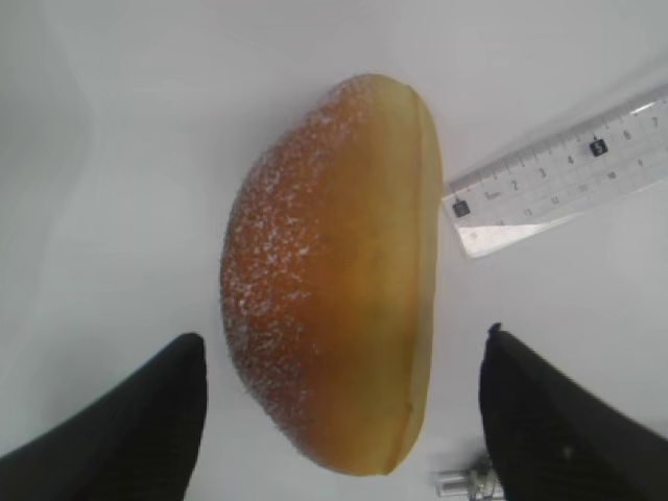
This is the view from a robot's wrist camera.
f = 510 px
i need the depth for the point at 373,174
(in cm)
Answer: Roughly 12.8cm.
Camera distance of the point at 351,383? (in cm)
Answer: The depth is 12.7cm.
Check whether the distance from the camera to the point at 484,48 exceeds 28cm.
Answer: No.
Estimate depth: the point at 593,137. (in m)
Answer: Looks like 0.180m.
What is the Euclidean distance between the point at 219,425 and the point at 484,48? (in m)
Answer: About 0.164m apart.
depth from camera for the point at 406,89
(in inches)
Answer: It's about 5.9in away.
